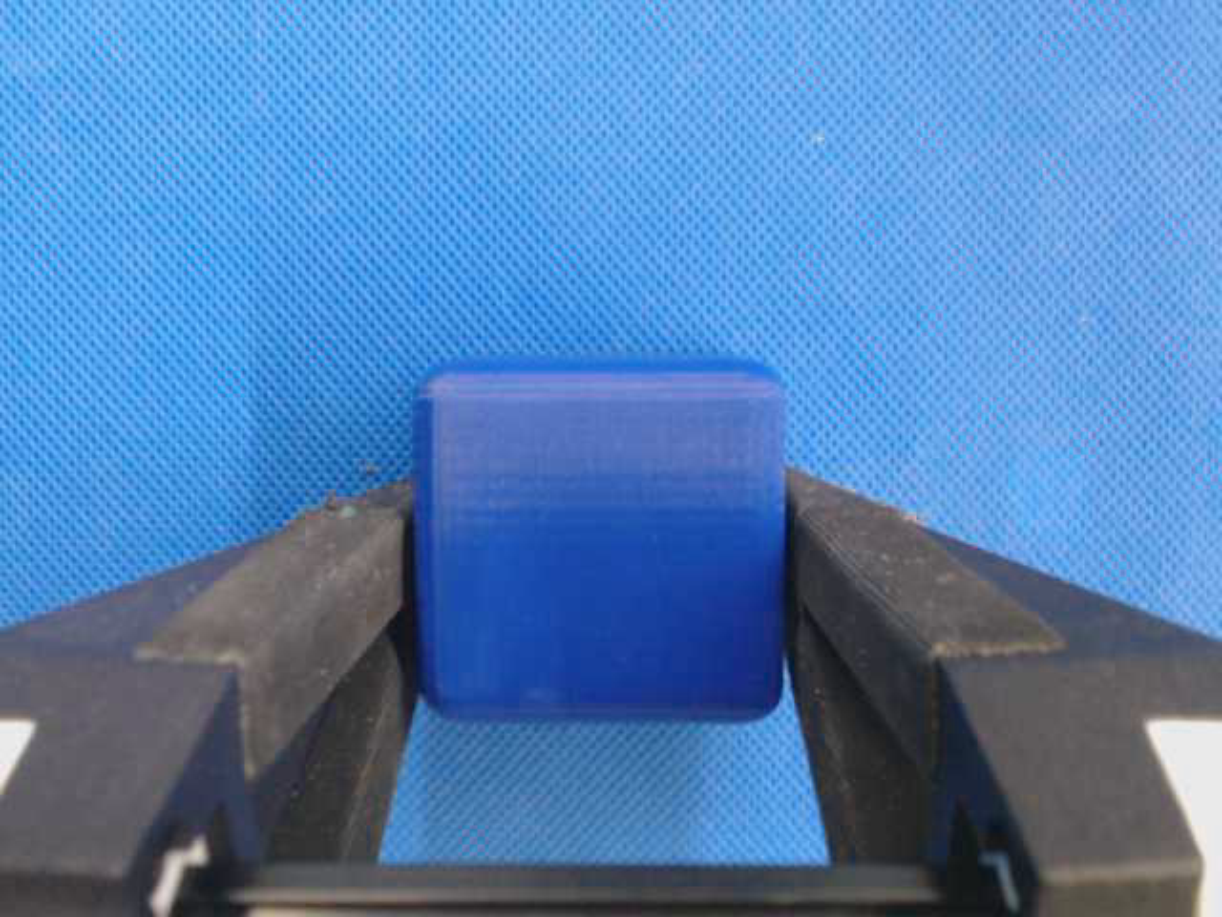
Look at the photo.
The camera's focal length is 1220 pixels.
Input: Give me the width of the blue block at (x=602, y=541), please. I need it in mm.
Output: Maybe 42 mm.
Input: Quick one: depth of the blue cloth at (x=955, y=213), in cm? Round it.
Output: Maybe 17 cm.
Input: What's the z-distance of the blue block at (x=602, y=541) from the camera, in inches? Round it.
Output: Roughly 5 in.
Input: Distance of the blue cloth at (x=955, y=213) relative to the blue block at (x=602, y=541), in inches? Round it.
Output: Roughly 3 in in a straight line.
